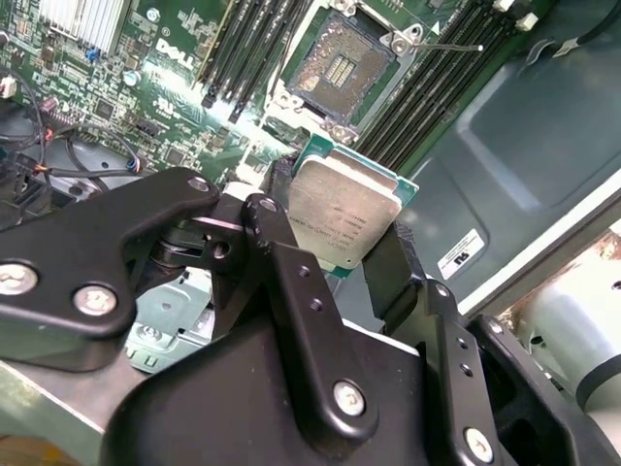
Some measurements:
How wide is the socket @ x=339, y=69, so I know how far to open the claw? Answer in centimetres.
4.8 centimetres
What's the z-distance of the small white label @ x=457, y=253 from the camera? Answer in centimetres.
21.7 centimetres
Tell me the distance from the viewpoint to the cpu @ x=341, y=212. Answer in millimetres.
147 millimetres
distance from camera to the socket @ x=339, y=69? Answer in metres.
0.260 metres
